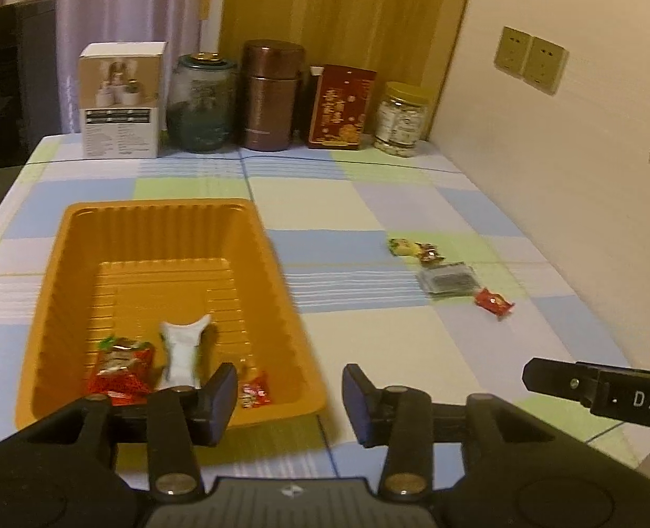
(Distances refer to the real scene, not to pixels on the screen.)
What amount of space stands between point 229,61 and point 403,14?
0.377 m

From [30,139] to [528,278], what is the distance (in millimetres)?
1003

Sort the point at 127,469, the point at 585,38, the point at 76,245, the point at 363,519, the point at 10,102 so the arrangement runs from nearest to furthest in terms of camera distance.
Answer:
the point at 363,519, the point at 127,469, the point at 76,245, the point at 585,38, the point at 10,102

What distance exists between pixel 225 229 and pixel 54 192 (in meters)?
0.293

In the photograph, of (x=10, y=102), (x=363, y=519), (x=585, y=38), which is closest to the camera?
(x=363, y=519)

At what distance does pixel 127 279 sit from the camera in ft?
1.258

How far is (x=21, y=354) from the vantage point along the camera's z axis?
276 mm

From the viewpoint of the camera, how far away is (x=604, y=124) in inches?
18.18

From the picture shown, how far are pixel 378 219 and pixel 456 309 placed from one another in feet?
0.614

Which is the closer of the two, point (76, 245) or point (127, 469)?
point (127, 469)

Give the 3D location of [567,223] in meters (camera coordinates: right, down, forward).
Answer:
(0.405, -0.069, 0.560)

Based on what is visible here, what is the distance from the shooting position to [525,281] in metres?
0.535

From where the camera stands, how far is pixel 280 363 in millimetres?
304

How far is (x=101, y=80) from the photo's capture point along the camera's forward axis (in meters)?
0.482

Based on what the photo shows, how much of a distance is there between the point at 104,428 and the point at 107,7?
5.281ft

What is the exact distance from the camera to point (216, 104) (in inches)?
23.72

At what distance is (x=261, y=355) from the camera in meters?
0.337

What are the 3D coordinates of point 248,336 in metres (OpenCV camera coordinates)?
(-0.073, 0.069, 0.365)

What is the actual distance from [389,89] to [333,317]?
1.735 ft

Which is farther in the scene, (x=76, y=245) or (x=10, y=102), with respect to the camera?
(x=10, y=102)

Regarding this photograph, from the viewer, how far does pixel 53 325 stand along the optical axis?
10.05 inches

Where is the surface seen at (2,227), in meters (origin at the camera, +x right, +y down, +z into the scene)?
(-0.425, -0.054, 0.391)
